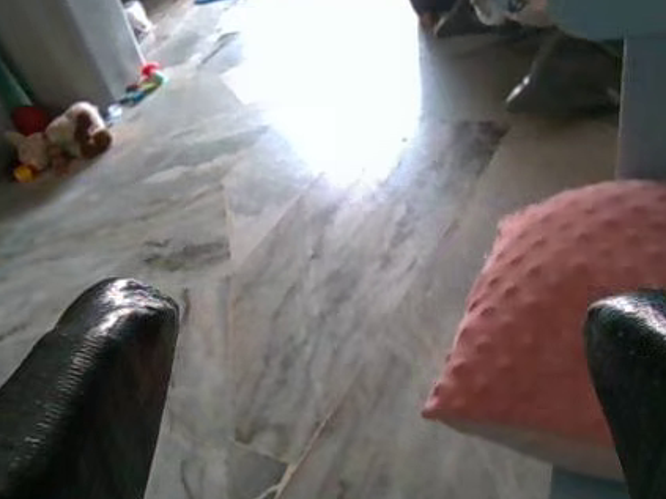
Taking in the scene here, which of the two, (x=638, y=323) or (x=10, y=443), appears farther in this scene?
(x=638, y=323)

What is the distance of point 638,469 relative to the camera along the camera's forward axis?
0.277 feet

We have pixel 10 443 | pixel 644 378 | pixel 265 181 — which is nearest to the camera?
pixel 10 443

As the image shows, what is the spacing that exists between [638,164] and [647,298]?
452 mm

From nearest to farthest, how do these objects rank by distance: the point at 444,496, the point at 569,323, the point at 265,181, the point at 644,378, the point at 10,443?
the point at 10,443, the point at 644,378, the point at 569,323, the point at 444,496, the point at 265,181

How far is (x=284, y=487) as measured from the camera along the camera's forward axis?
0.795 metres

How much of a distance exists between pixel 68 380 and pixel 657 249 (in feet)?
1.373

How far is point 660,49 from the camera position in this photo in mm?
458

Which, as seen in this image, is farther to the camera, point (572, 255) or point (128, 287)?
point (572, 255)

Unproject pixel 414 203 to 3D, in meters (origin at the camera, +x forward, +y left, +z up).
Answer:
(1.127, -0.144, 0.077)

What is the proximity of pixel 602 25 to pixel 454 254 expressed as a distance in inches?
22.69

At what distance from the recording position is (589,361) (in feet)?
0.334

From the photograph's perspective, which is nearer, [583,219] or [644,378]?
[644,378]

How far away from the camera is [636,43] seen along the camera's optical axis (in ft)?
1.508

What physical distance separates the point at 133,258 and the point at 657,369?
120.3 cm

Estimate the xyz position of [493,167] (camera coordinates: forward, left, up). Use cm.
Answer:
(114.6, -28.7, 14.3)

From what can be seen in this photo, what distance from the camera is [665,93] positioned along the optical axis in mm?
470

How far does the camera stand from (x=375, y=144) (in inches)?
51.03

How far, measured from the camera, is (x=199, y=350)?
99.3 cm

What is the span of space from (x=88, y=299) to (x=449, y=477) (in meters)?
0.733

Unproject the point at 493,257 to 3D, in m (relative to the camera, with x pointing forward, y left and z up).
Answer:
(0.467, -0.118, -0.007)

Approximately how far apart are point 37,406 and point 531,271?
39.6cm

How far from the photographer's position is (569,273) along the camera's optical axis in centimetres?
41.4
